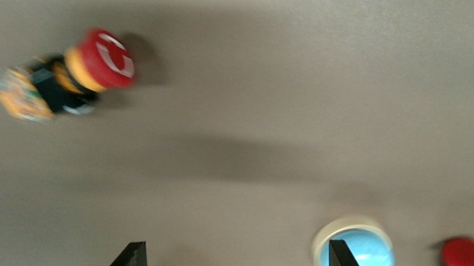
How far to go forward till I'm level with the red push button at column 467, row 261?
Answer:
7.8 cm
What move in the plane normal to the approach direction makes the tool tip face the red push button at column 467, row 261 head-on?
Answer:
right: 18.2 cm; down: 5.4 cm
